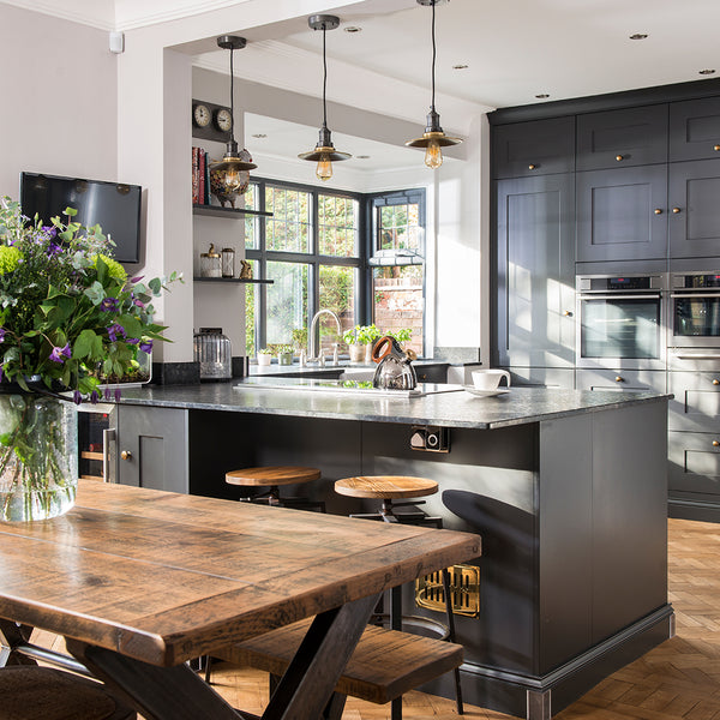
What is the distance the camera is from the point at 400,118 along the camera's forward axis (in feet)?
21.1

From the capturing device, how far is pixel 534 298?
6.80 m

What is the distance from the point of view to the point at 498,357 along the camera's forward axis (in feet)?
23.0

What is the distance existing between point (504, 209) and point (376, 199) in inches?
51.6

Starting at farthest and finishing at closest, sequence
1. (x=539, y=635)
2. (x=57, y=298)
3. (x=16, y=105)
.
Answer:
(x=16, y=105)
(x=539, y=635)
(x=57, y=298)

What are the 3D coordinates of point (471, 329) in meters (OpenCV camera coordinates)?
(0.83, -0.23, 6.97)

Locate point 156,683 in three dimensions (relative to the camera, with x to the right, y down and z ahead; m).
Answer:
(-0.31, 0.49, 1.43)

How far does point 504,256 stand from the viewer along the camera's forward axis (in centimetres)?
693

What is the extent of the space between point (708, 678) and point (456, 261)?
423 centimetres

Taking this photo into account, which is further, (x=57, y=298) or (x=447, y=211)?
(x=447, y=211)

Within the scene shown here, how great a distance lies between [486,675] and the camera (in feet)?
10.2

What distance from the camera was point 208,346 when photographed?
4.96m

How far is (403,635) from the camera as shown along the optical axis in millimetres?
2236

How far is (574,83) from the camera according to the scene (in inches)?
243

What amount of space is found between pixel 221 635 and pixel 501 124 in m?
6.19

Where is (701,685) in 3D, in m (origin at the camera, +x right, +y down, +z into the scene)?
(1.17, 1.12, 3.22)

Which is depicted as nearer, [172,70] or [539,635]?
[539,635]

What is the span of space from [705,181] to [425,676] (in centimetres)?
489

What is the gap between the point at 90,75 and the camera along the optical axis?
468cm

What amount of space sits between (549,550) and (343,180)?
5017 millimetres

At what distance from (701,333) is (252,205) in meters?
3.24

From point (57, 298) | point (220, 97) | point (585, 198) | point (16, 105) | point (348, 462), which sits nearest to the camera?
point (57, 298)
